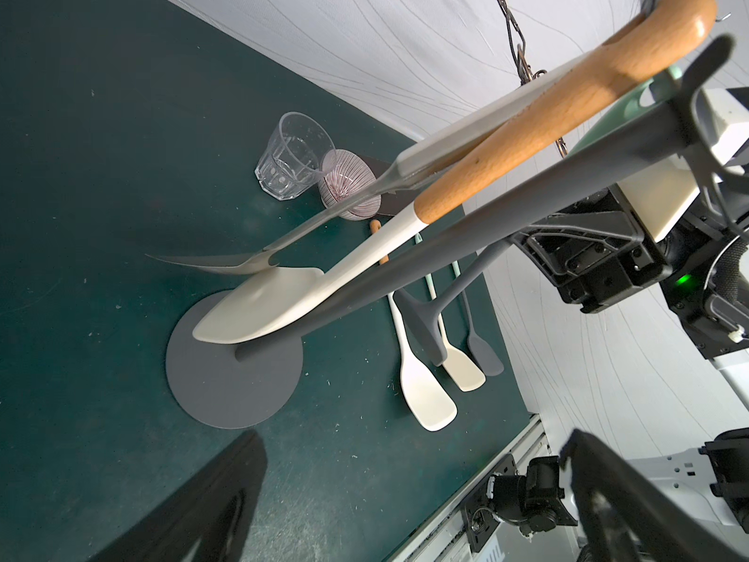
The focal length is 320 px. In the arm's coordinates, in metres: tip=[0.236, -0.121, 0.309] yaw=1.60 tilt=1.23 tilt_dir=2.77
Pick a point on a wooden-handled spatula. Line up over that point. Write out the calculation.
Wooden-handled spatula: pixel (547, 130)
Where the gripper would land: (155, 475)
Offset right in the picture ~ 0.010 m
Offset up in the picture ~ 0.100 m
Picture right, in the arm's axes = (cos(yaw), sin(yaw)) = (cos(1.60), sin(1.60)) = (-0.029, 1.000)
Picture up, in the arm's axes = (-sin(yaw), cos(yaw)) = (-1.000, -0.029)
Move = offset right * picture right + offset up * picture up = 0.010 * (-0.029, 1.000) + 0.100 * (-1.000, -0.029) = (-0.100, 0.007) m
Target = tip + move = (0.236, -0.121) + (-0.100, 0.007) = (0.136, -0.114) m
Length of the move = sqrt((-0.100)**2 + 0.007**2) = 0.100 m
Already lined up (within 0.02 m)? 0.100 >= 0.02, so no
